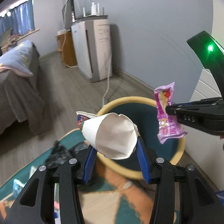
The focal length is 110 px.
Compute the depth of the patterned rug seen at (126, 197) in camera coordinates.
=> It's 0.174 metres away.
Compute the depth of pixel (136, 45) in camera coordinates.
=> It's 0.630 metres away.
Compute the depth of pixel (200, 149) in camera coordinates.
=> It's 0.343 metres away.
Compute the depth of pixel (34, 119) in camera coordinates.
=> It's 0.567 metres away.
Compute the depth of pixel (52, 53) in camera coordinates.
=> It's 2.307 metres away.
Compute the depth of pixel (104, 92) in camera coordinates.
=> It's 0.831 metres away.
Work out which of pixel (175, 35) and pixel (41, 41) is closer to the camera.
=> Pixel (175, 35) is in front.
